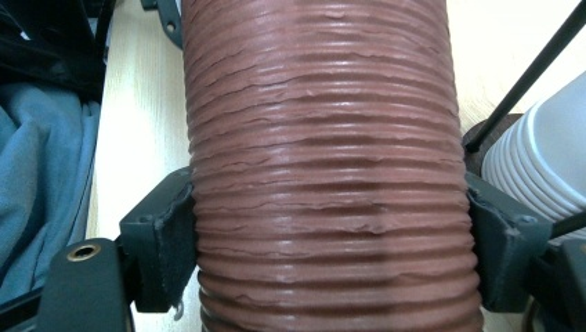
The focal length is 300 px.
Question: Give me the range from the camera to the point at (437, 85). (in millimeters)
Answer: 66

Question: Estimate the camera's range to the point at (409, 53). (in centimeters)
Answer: 6.3

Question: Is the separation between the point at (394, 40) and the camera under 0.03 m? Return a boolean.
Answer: false

